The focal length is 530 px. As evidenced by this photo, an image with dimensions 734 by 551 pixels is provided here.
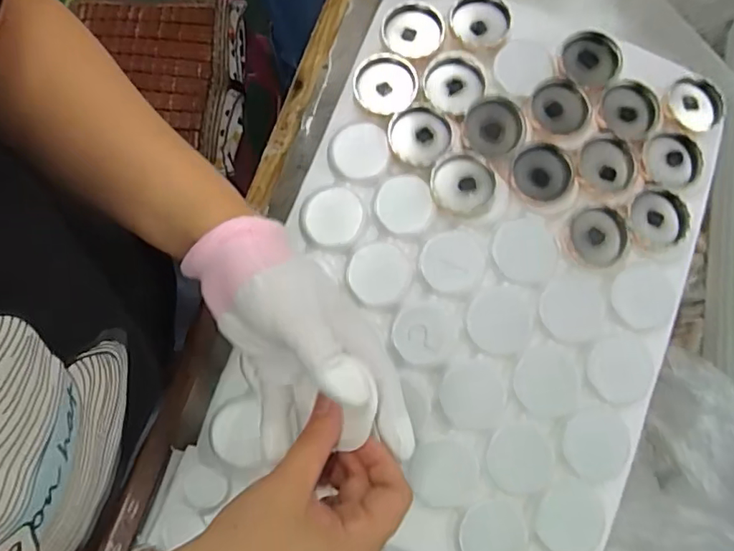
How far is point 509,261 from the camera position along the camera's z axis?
0.40 metres

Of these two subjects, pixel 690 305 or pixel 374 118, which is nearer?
pixel 374 118

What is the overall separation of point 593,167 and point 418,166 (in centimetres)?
13.6

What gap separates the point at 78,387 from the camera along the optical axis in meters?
0.25

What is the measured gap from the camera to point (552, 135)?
41.2cm

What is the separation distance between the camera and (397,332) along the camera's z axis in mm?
386

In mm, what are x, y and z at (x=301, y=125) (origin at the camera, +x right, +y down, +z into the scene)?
(-84, -191, 675)

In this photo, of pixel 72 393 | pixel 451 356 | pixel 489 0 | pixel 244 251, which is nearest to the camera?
pixel 72 393

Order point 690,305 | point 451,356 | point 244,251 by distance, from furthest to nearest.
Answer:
point 690,305 > point 451,356 > point 244,251

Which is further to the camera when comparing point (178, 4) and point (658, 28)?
point (178, 4)

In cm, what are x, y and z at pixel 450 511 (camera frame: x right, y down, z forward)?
(5.9, 16.7, 37.5)

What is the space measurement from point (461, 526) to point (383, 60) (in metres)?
0.35

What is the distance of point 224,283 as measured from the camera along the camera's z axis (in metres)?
0.30

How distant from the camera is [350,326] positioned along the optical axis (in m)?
0.30

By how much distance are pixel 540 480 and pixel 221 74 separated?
2.694 ft

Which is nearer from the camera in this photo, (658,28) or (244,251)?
(244,251)

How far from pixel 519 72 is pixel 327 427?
0.33 metres

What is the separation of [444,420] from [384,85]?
259mm

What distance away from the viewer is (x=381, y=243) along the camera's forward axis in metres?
0.40

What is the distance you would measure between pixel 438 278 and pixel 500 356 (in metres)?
0.07

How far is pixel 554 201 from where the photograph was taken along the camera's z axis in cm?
40.1

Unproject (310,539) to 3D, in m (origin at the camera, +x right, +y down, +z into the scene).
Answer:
(-0.027, 0.126, 0.252)

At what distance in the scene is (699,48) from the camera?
47.3cm
